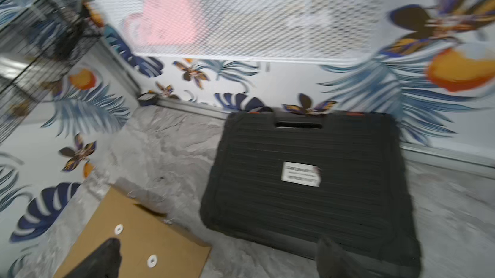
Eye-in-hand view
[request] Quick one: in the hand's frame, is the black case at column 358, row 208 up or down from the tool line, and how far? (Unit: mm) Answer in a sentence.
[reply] The gripper should go 167 mm down.
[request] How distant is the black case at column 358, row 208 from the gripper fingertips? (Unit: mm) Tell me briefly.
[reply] Approximately 346 mm.
